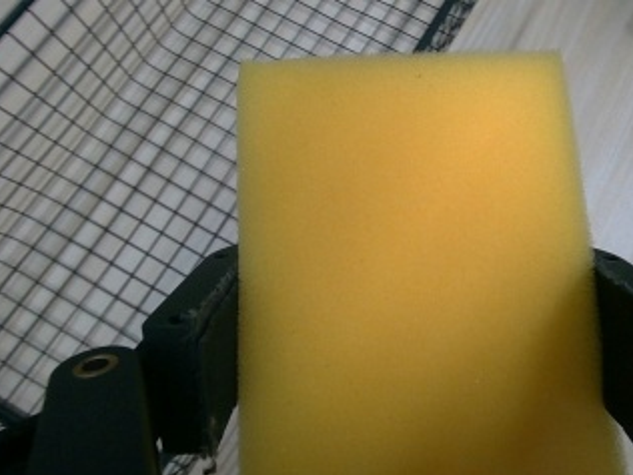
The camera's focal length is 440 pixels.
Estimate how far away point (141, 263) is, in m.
0.225
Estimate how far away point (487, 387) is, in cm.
7.8
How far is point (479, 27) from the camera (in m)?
0.264
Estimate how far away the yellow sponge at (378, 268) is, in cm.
8.3
